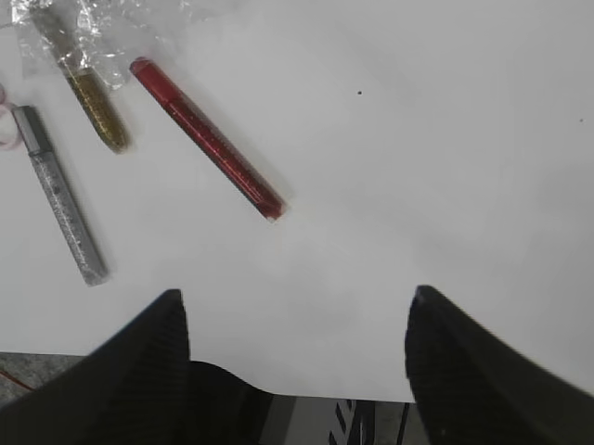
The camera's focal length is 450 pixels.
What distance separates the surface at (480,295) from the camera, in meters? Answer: Roughly 0.286 m
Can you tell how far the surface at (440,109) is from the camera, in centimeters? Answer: Roughly 26.4 cm
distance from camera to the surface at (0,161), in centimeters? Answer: Roughly 32.6 cm
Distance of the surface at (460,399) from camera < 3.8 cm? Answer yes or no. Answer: No
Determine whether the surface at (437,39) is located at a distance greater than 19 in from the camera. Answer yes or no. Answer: No
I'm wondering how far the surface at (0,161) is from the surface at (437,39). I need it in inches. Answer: Roughly 11.9 in
